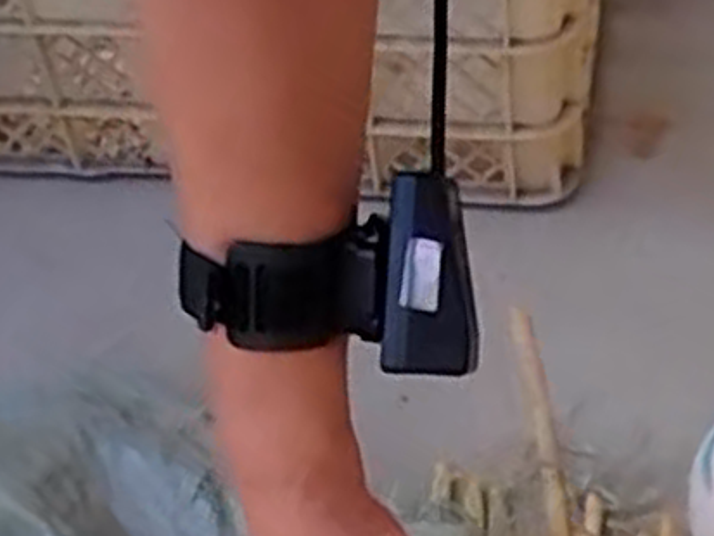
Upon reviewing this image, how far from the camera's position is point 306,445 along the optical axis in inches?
16.24

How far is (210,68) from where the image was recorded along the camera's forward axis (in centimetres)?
37.7

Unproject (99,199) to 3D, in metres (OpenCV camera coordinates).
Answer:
(-0.209, -0.056, 0.995)

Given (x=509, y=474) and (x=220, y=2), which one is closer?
(x=220, y=2)

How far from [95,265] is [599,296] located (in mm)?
393

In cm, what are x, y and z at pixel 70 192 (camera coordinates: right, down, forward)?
(-23.3, -6.2, 99.4)

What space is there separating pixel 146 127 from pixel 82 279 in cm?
13.5

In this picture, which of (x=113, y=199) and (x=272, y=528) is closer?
(x=272, y=528)

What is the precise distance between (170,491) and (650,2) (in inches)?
27.71

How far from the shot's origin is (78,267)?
3.157 feet

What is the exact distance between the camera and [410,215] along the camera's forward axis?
1.354 feet

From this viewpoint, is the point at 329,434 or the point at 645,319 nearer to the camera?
the point at 329,434

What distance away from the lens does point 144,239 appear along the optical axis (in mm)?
975

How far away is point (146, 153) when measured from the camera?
3.252ft

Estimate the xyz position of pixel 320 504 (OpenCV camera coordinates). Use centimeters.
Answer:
(-1.2, 8.0, 41.4)

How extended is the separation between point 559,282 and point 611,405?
100mm

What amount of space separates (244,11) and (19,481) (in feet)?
1.228

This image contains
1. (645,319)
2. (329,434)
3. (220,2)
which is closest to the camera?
(220,2)

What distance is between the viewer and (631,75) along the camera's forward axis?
1113 mm

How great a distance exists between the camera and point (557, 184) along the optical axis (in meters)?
0.919

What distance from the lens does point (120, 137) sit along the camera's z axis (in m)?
0.999

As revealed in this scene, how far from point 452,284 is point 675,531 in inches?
13.29

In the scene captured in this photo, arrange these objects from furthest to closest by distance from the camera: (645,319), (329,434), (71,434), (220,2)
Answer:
(645,319)
(71,434)
(329,434)
(220,2)
